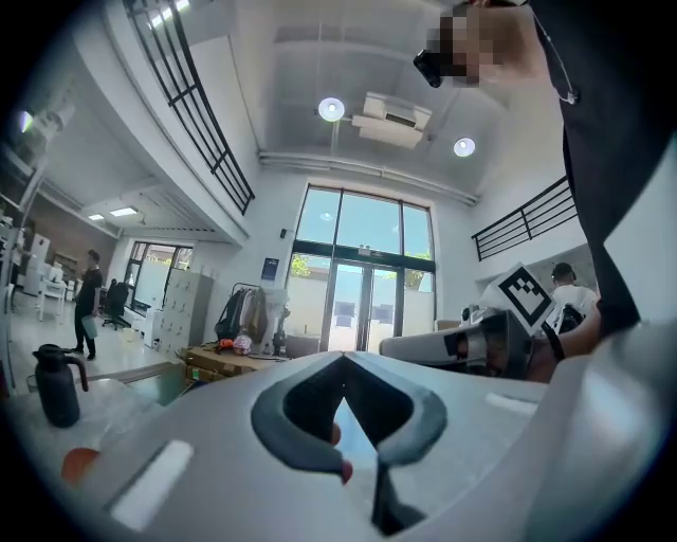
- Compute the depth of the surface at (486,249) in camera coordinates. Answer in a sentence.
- I'd estimate 11 ft.
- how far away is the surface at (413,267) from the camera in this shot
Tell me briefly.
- Around 12 ft.
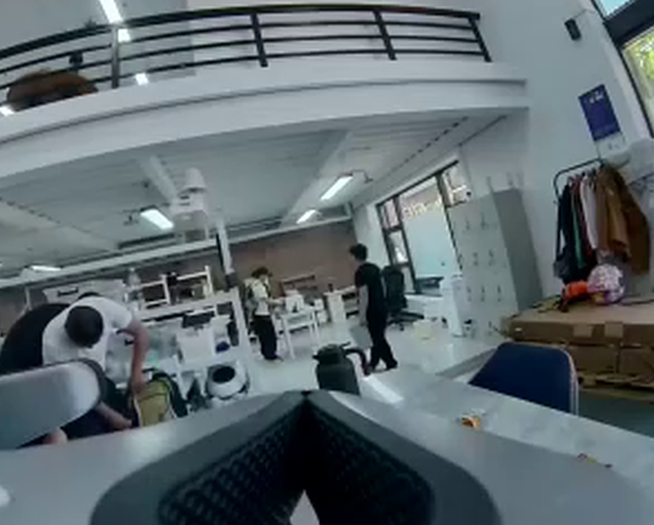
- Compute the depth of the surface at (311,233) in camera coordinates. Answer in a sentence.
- I'd estimate 21 ft.
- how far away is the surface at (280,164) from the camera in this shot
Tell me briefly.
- Around 13 ft.
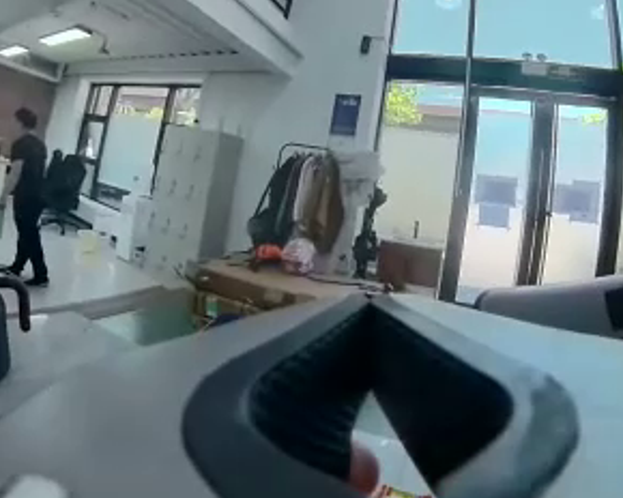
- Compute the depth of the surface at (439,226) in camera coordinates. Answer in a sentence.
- I'd estimate 10 ft.
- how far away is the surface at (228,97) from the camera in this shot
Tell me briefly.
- Around 12 ft.
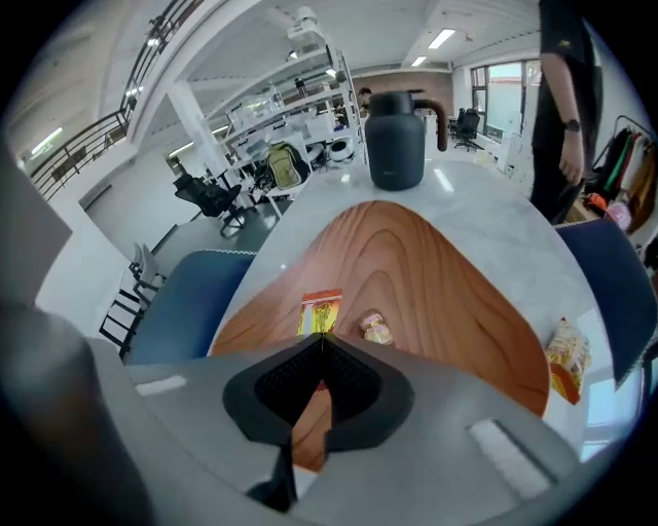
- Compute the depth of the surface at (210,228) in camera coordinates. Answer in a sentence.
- I'd estimate 8 ft.
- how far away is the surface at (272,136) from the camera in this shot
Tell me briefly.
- Around 5 ft.
